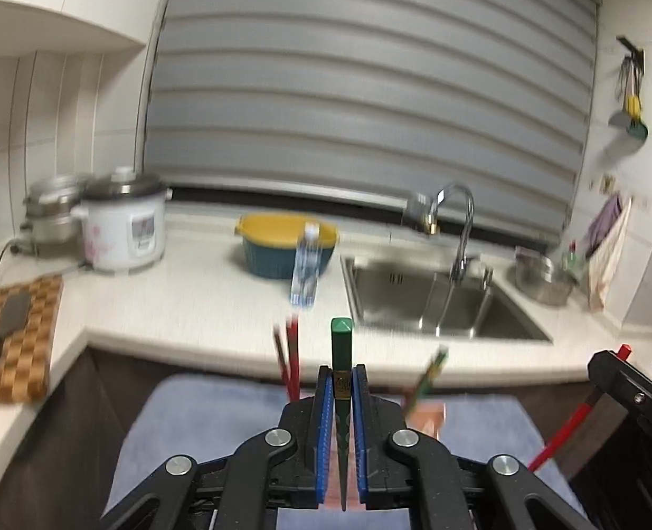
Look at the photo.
The spot at pixel column 610, row 299 is it farther from camera than the spot at pixel column 459, row 429?
yes
Which one is farther, camera-wise: the spot at pixel column 216, row 253 or the spot at pixel column 424, row 420?
the spot at pixel column 216, row 253
what depth is the spot at pixel column 602, row 196 at
(Unit: cm)
90.4 cm
